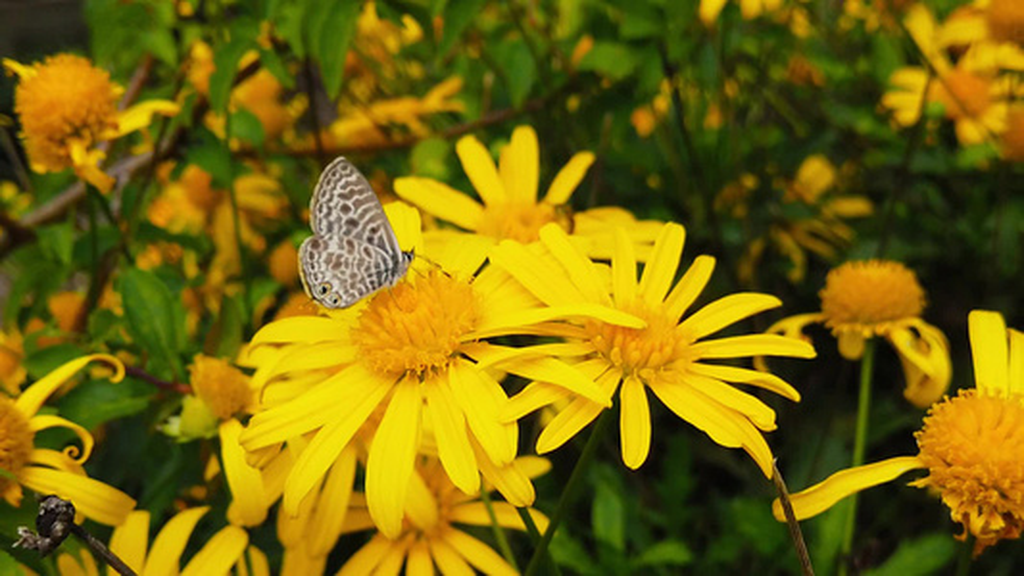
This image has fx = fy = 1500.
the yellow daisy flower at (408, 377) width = 44 mm
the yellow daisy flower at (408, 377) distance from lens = 165 mm
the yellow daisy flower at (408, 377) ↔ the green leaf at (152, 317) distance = 45 mm
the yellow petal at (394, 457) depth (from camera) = 156 mm
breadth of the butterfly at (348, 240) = 13 mm
